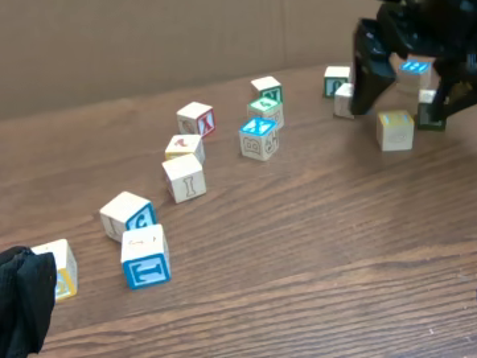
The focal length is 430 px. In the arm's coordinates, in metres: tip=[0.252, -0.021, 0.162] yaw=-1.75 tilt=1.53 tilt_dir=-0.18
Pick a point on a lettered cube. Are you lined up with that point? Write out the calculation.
Lettered cube: at (147, 272)
Going straight down, the gripper lands: below the image
Error right in the image ≈ -0.086 m
Error up in the image ≈ 0.149 m
Image right, in the arm's axes = (cos(yaw), sin(yaw)) = (cos(-1.75), sin(-1.75)) = (-0.178, -0.984)
Image up, in the arm's axes = (-sin(yaw), cos(yaw)) = (0.984, -0.178)
Move = error right × image right + error up × image up = -0.086 × (-0.178, -0.984) + 0.149 × (0.984, -0.178) = (0.162, 0.058) m
Goal = tip + move = (0.252, -0.021) + (0.162, 0.058) = (0.414, 0.037) m
Distance to move = √(0.162² + 0.058²) = 0.172 m
Lined up (within 0.02 m)? 0.172 ≥ 0.02, so no
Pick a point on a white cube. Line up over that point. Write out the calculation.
White cube: at (185, 173)
Going straight down, the gripper lands: below the image
Error right in the image ≈ -0.069 m
Error up in the image ≈ 0.247 m
Image right, in the arm's axes = (cos(yaw), sin(yaw)) = (cos(-1.75), sin(-1.75)) = (-0.178, -0.984)
Image up, in the arm's axes = (-sin(yaw), cos(yaw)) = (0.984, -0.178)
Move = error right × image right + error up × image up = -0.069 × (-0.178, -0.984) + 0.247 × (0.984, -0.178) = (0.255, 0.024) m
Goal = tip + move = (0.252, -0.021) + (0.255, 0.024) = (0.507, 0.003) m
Distance to move = √(0.255² + 0.024²) = 0.256 m
Lined up already (within 0.02 m)? 0.256 ≥ 0.02, so no
